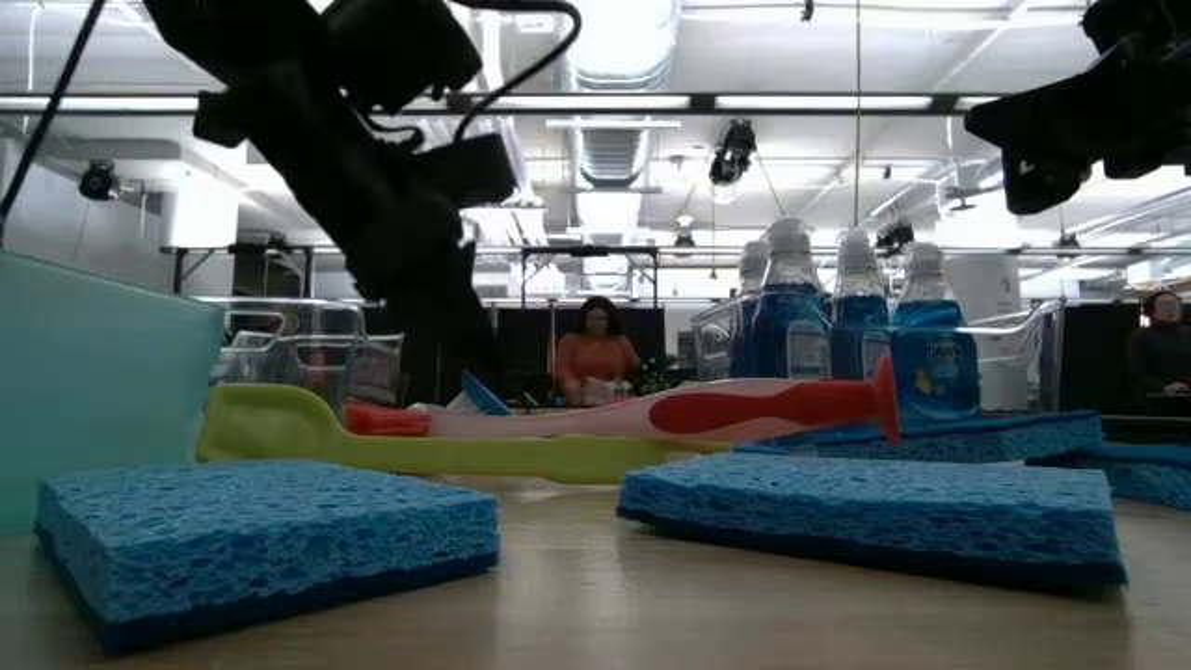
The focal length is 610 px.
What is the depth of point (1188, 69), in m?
0.29
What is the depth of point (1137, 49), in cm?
30.7
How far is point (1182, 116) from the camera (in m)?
0.30
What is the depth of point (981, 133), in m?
0.34
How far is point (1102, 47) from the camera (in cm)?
36.6
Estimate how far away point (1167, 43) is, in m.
0.33
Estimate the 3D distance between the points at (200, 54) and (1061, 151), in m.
0.48
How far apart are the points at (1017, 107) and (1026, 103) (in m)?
0.005
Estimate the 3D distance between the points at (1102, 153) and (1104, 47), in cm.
9.1
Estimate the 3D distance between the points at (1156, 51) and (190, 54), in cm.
53.1
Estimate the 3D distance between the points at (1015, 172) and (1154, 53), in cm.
9.9
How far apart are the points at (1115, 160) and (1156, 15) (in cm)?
7.6
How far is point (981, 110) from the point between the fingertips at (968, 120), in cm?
0.8
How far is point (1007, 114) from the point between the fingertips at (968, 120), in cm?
1.8
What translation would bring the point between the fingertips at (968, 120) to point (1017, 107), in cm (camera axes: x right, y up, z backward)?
2.0, 0.3, 1.1
